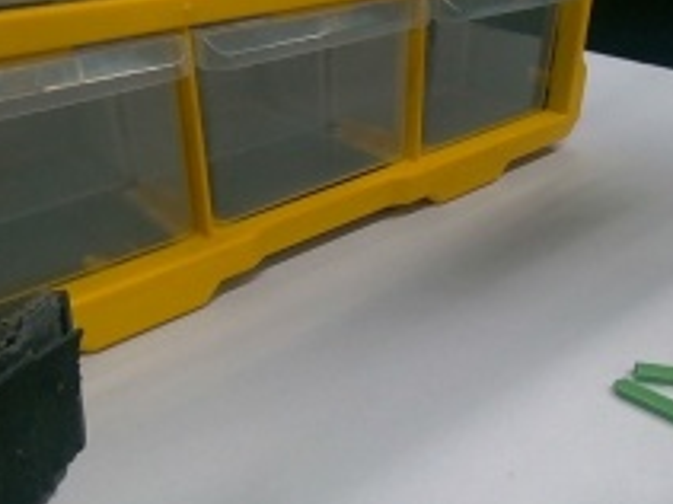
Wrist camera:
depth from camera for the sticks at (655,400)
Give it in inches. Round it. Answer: 9 inches
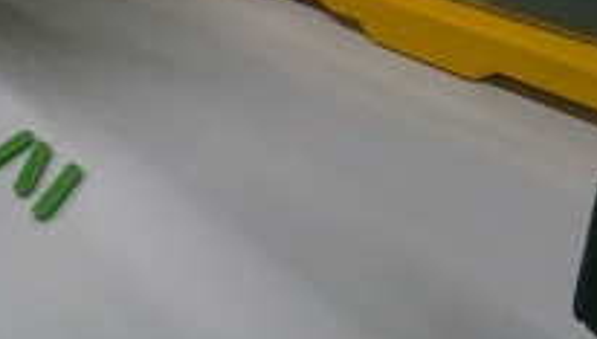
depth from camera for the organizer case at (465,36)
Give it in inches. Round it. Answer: 10 inches
